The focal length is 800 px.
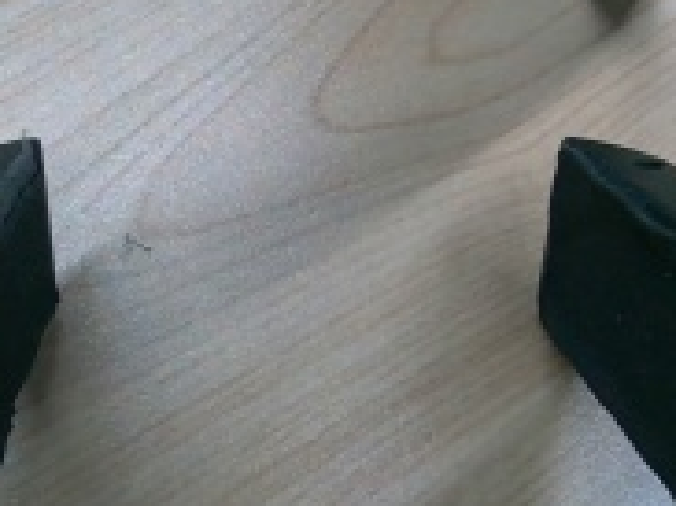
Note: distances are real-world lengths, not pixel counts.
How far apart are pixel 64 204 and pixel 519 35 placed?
72 millimetres

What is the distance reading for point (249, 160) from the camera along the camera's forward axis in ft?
0.36

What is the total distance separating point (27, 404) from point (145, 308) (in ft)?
0.06

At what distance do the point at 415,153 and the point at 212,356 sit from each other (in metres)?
0.04

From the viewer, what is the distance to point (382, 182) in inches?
4.37

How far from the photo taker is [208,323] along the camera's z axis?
0.10 m

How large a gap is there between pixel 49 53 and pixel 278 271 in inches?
1.91

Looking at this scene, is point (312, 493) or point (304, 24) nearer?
point (312, 493)

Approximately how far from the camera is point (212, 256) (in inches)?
4.08

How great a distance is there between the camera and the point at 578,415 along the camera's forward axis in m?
0.10

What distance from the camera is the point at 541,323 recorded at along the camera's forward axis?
0.10m

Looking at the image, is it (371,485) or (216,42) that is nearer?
(371,485)

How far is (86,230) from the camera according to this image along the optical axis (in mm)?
102

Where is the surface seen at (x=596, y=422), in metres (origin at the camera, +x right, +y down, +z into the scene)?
(0.031, 0.020, 0.101)

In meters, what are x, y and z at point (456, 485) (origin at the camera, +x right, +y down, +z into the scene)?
(0.013, 0.027, 0.095)

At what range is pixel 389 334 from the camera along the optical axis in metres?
0.10

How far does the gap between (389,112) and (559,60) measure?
2.8 centimetres

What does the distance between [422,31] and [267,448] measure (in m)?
0.07

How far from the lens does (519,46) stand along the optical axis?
0.12m

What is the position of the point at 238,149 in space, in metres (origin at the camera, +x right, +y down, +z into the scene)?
(-0.014, -0.014, 0.111)
